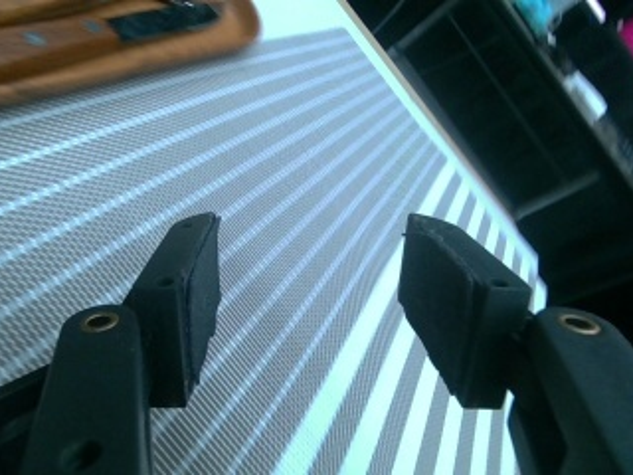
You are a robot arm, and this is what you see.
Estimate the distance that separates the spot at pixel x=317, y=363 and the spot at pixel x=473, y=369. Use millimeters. 97
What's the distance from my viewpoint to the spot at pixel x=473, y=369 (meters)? 0.080
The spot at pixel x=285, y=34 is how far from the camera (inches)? 11.4
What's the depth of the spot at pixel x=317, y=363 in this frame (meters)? 0.170
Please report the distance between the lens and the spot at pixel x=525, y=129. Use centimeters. 165.1
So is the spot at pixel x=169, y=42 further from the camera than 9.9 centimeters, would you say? yes
